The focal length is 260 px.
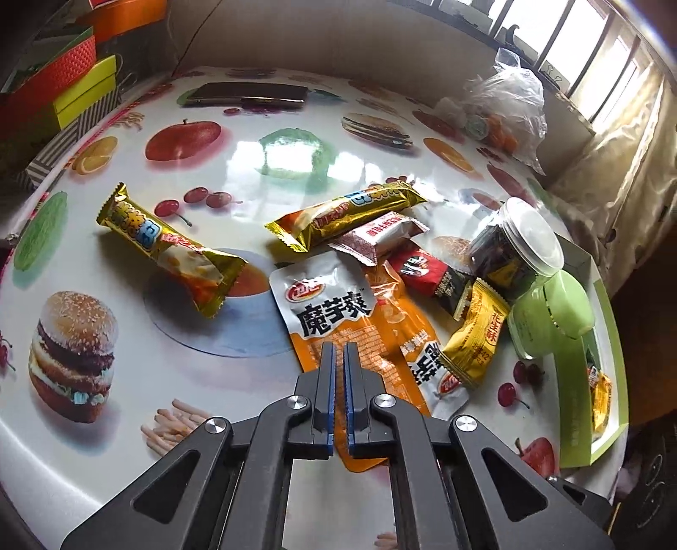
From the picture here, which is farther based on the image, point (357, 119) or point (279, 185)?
point (357, 119)

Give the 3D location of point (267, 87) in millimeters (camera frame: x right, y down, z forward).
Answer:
(-95, -270, 274)

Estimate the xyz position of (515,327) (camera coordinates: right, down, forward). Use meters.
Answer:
(0.141, 0.034, 0.168)

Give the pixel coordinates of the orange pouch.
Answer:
(364, 339)

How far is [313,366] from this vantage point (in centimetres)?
12.9

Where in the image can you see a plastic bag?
(503,111)

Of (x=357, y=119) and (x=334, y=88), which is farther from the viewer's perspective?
(x=334, y=88)

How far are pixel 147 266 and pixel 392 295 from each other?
0.512ft

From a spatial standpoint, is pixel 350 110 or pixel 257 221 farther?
pixel 350 110

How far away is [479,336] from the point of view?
5.60 inches

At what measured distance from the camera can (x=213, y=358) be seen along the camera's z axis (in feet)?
0.399

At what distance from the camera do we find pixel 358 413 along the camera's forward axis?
78 millimetres

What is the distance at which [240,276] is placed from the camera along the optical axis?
0.482ft

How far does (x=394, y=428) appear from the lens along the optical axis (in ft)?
0.230

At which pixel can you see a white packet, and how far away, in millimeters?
[381, 232], 163 millimeters

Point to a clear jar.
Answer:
(516, 249)

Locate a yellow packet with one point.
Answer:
[474, 339]

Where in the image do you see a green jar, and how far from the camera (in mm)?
(549, 313), 136 mm

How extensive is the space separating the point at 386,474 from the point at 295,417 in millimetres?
82

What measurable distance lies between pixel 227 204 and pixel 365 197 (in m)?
0.099

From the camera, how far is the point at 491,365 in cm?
15.7

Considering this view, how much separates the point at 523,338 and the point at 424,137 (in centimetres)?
28.8

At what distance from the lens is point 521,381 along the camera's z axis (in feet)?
0.510
